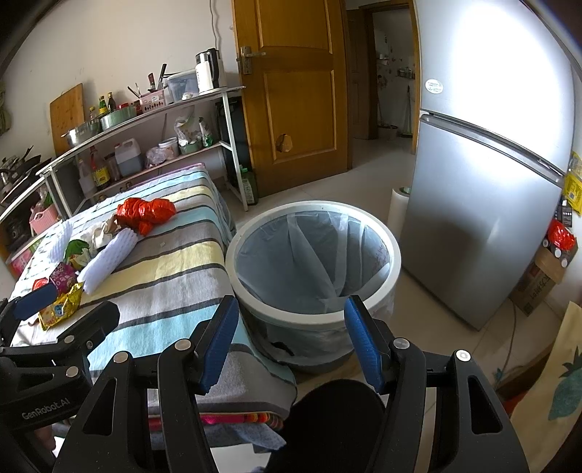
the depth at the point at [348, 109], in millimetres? 1365 mm
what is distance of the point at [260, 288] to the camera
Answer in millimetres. 357 mm
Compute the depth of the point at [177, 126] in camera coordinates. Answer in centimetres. 100.1 cm
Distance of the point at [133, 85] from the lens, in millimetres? 765 mm
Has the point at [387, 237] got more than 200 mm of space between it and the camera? yes
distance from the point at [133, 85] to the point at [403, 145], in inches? 113.4 in
